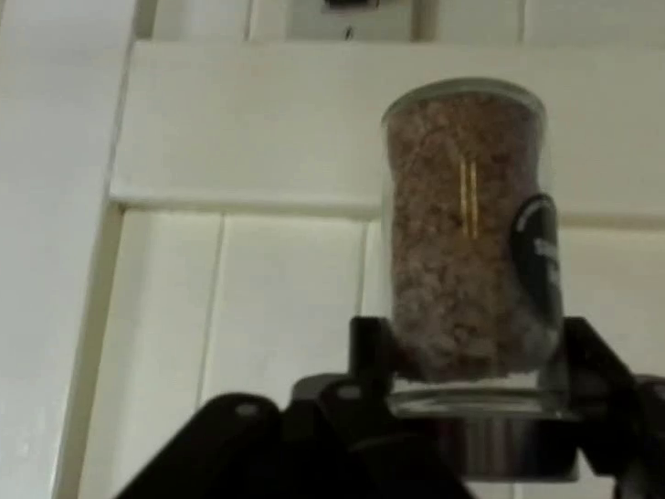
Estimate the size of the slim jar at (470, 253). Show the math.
True size ~ 7.9 cm
Opposite edges: (458, 78), (481, 410)
Size in pixels = sqrt((481 - 458)**2 + (410 - 78)**2) = 333 px
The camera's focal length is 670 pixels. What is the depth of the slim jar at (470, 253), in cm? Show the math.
Depth = focal length * true size / size in pixels = 670 * 7.9 / 333 = 15.9 cm
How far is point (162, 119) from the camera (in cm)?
40.1
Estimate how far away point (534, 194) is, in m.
0.157
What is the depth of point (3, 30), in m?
0.441
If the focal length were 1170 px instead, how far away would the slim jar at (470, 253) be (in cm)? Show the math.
Depth = focal length * true size / size in pixels = 1170 * 7.9 / 333 = 27.8 cm
